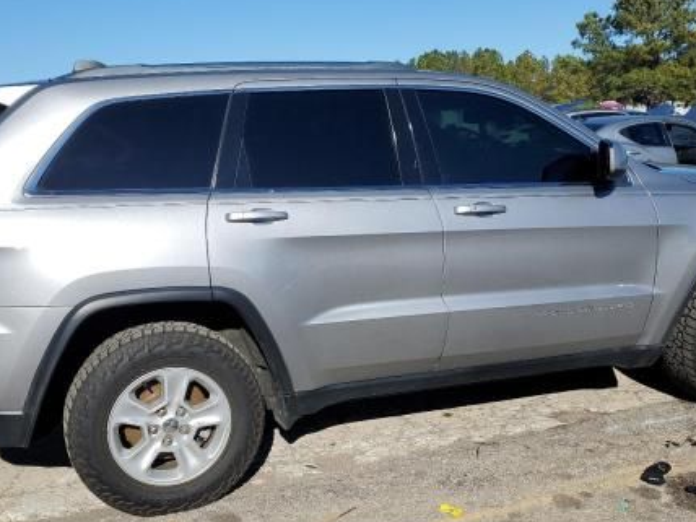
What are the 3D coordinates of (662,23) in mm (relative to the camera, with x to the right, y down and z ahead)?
(22466, -16913, 62478)

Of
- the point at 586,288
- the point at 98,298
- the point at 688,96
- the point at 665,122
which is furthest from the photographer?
the point at 688,96

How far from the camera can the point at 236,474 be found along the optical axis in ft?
12.3

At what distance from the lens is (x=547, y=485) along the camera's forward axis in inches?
153

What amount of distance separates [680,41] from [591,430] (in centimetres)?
6483

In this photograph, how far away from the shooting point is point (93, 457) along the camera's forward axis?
11.5 feet

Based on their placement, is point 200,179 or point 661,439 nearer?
point 200,179

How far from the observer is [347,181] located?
3.89 metres

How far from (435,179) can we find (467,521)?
1.55 m

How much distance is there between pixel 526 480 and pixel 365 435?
0.97 metres

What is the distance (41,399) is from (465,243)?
1.97 metres

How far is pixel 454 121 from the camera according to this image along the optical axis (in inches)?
165

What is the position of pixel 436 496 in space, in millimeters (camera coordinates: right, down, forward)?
(396, 1054, 3809)

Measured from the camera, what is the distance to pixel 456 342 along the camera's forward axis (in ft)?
13.3

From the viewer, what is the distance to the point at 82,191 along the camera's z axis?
3513 mm

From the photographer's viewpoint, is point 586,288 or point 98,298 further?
point 586,288

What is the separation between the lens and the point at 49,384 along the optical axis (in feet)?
11.5

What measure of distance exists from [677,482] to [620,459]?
0.33 meters

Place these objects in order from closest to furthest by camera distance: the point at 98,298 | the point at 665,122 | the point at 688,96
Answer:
the point at 98,298 < the point at 665,122 < the point at 688,96

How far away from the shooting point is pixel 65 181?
3.51 metres

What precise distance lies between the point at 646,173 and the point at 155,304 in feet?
8.59

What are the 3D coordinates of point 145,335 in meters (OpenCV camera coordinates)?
(-0.84, 0.31, 3.57)

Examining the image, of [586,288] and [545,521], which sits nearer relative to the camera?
[545,521]
